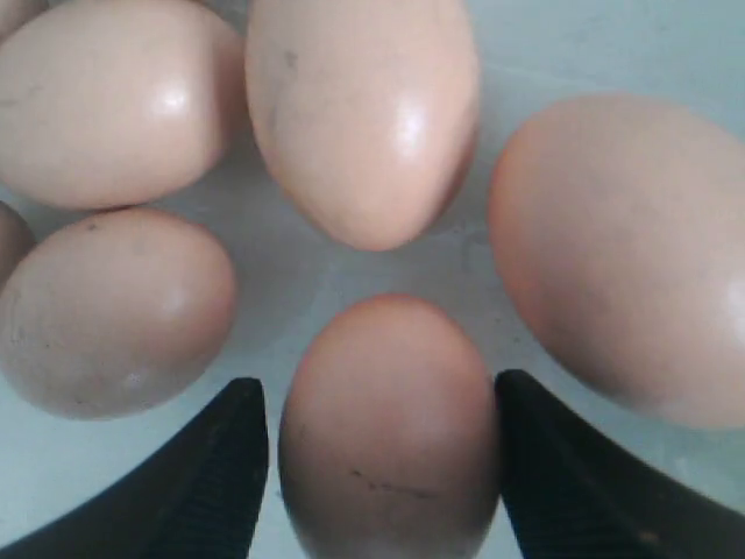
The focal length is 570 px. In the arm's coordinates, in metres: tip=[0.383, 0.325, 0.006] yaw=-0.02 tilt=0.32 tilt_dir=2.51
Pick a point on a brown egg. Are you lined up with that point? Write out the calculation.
Brown egg: at (118, 309)
Where the gripper would land: (378, 418)
Offset right in the image ≈ -0.045 m
Offset up in the image ≈ 0.026 m
Image right, in the arm's axes = (cos(yaw), sin(yaw)) = (cos(-0.02), sin(-0.02)) = (1.000, -0.020)
Image up, in the arm's axes = (-sin(yaw), cos(yaw)) = (0.020, 1.000)
Move = offset right * image right + offset up * image up = -0.045 * (1.000, -0.020) + 0.026 * (0.020, 1.000) = (-0.044, 0.027) m
New position = tip + move = (0.383, 0.325) + (-0.044, 0.027) = (0.339, 0.352) m
Length of the move = sqrt((-0.044)^2 + 0.027^2) = 0.052 m
Lined up (within 0.02 m)? 0.052 >= 0.02, so no
